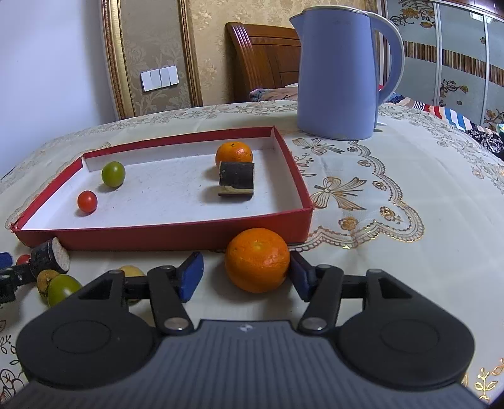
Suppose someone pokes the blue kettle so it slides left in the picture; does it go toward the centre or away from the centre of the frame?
toward the centre
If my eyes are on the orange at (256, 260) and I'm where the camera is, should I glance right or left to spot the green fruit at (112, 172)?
left
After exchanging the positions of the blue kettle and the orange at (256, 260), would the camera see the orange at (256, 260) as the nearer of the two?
no
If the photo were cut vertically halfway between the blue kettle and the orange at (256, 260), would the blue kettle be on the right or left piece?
right
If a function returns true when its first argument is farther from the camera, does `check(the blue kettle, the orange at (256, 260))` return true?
yes
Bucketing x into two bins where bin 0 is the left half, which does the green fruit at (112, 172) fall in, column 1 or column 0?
column 0
